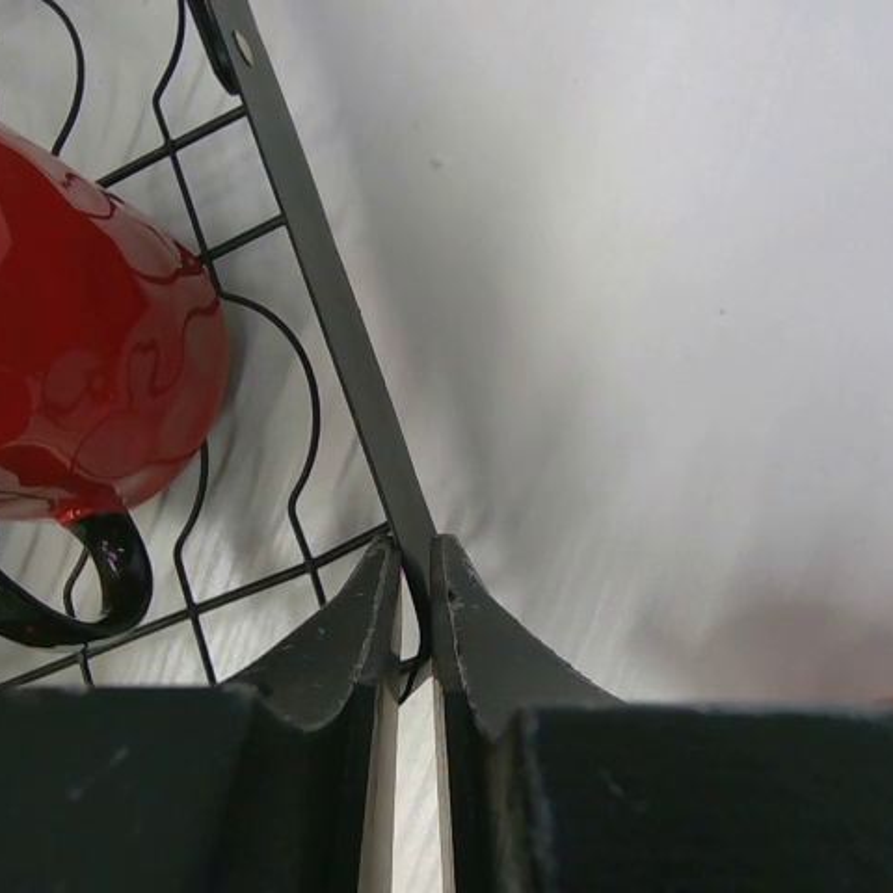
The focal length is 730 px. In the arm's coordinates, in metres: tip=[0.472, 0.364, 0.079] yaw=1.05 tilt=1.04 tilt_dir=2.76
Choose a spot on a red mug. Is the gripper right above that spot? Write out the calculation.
Red mug: pixel (34, 339)
Going straight down, the gripper lands at: (465, 555)
Offset right in the picture ≈ -0.067 m
Offset up in the picture ≈ 0.038 m
Picture right, in the arm's axes = (cos(yaw), sin(yaw)) = (cos(1.05), sin(1.05)) = (0.498, 0.867)
Picture up, in the arm's axes = (-sin(yaw), cos(yaw)) = (-0.867, 0.498)
Move = offset right * picture right + offset up * picture up = -0.067 * (0.498, 0.867) + 0.038 * (-0.867, 0.498) = (-0.066, -0.039) m
Target = tip + move = (0.472, 0.364) + (-0.066, -0.039) = (0.406, 0.325) m
Length of the move = sqrt((-0.066)^2 + (-0.039)^2) = 0.077 m
Lined up (within 0.02 m)? 0.077 >= 0.02, so no
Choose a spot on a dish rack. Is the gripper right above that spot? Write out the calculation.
Dish rack: pixel (207, 159)
Going straight down, the gripper lands at: (465, 555)
Offset right in the picture ≈ -0.083 m
Offset up in the picture ≈ 0.125 m
Picture right, in the arm's axes = (cos(yaw), sin(yaw)) = (cos(1.05), sin(1.05)) = (0.498, 0.867)
Picture up, in the arm's axes = (-sin(yaw), cos(yaw)) = (-0.867, 0.498)
Move = offset right * picture right + offset up * picture up = -0.083 * (0.498, 0.867) + 0.125 * (-0.867, 0.498) = (-0.150, -0.010) m
Target = tip + move = (0.472, 0.364) + (-0.150, -0.010) = (0.322, 0.354) m
Length of the move = sqrt((-0.150)^2 + (-0.010)^2) = 0.150 m
Lined up (within 0.02 m)? 0.150 >= 0.02, so no
